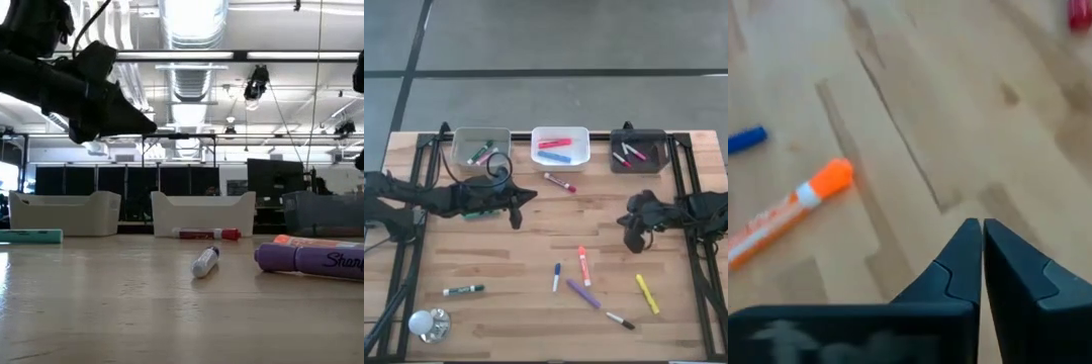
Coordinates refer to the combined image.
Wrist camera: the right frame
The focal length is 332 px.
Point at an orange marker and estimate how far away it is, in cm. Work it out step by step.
Location: (770, 220)
Edge pixels: (763, 211), (781, 235)
Size in pixels = √((781 − 763)² + (235 − 211)²) = 30 px
Physical size ≈ 1.9 cm
Depth = focal length × physical size ÷ size in pixels = 332 × 1.9 ÷ 30 = 21.0 cm
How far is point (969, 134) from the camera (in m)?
0.23
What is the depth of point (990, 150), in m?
0.23
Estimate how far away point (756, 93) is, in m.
0.28
